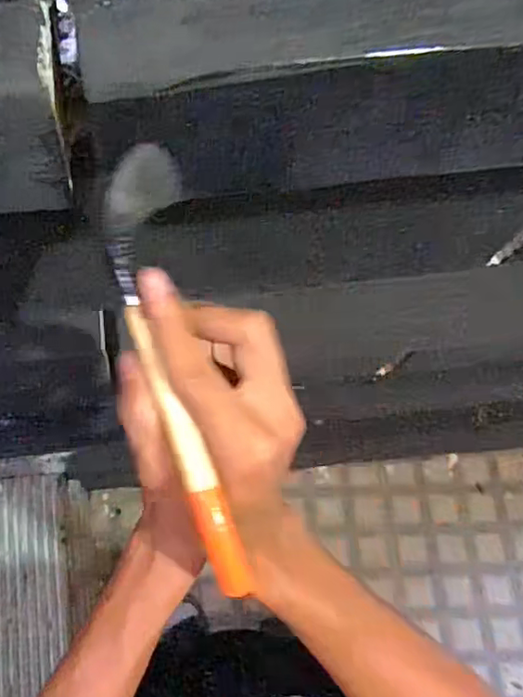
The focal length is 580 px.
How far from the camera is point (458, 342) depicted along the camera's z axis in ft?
2.244

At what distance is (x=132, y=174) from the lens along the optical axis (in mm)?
244

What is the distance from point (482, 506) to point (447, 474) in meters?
0.042

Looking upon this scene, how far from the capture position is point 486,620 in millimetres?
553

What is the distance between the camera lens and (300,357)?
75.0 cm

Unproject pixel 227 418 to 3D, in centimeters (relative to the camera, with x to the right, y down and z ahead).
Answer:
(-1.7, 3.0, 24.8)

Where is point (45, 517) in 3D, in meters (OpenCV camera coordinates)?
(-0.355, 0.277, 0.893)

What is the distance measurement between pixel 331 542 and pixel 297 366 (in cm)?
24.9

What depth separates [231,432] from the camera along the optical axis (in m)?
0.248

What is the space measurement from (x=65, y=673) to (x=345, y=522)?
298mm

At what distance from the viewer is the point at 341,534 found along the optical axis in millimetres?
565

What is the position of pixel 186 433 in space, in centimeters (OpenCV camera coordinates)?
(-3.4, 3.8, 25.1)

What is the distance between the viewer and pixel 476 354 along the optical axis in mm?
679

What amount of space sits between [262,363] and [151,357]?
2.02 inches

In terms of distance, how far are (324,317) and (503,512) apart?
277 millimetres

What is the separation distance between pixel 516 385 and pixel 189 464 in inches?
20.24

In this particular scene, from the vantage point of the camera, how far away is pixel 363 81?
54.8 centimetres

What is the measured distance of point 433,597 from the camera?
553 mm
